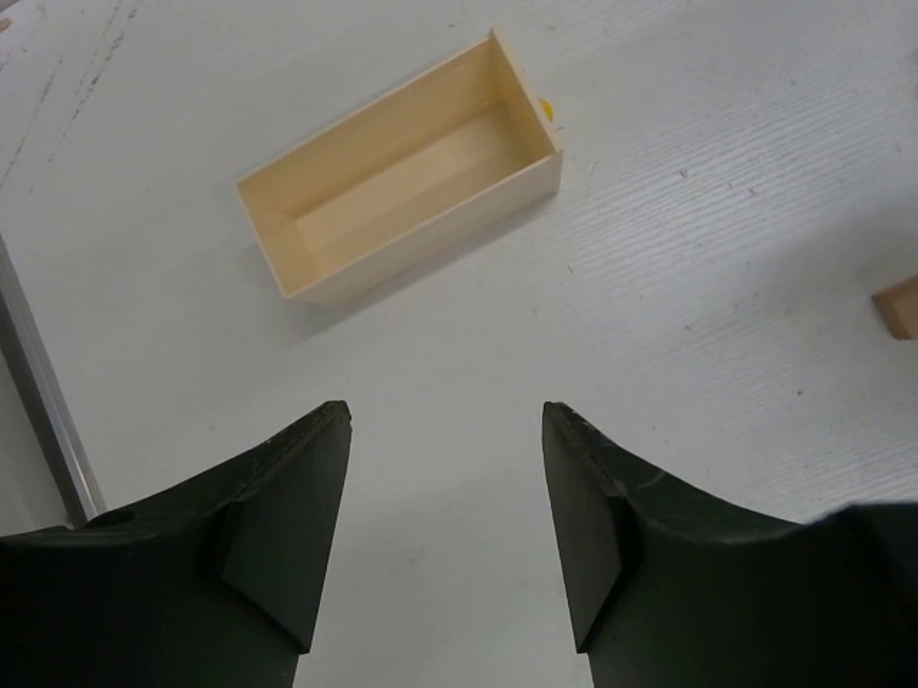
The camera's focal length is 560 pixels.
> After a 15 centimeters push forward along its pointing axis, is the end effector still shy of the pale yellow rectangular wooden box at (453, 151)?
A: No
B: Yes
B
